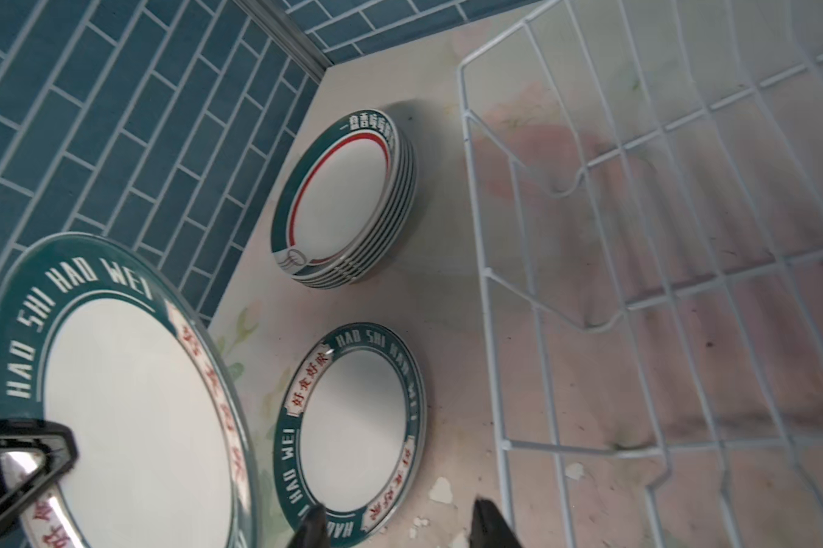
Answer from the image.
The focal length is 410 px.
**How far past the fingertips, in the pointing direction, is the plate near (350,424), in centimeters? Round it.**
roughly 24 centimeters

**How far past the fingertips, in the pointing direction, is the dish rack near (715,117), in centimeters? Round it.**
roughly 24 centimeters

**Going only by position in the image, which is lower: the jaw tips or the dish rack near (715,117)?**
the jaw tips

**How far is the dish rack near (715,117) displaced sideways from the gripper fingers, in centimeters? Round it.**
right: 23 centimeters

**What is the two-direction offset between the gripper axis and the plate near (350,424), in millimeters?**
left: 39 millimeters / down: 201 millimeters

